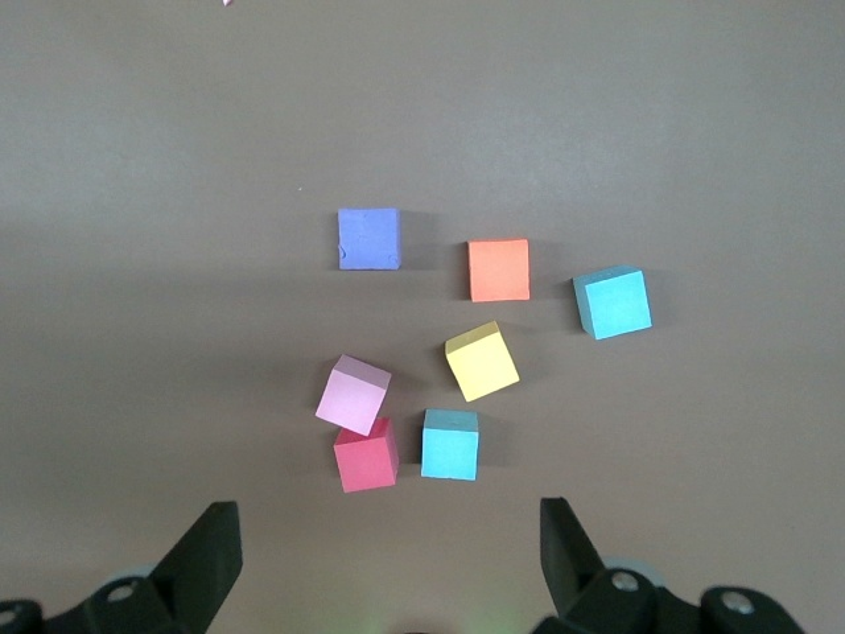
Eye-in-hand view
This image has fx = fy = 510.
Horizontally in the image, is the orange block at column 499, row 271 on the left or the right of the pink block at column 367, row 458? Answer: right
In terms of width, is the orange block at column 499, row 271 larger than 3 cm? Write 1 for yes and 0 for no. Answer: 1
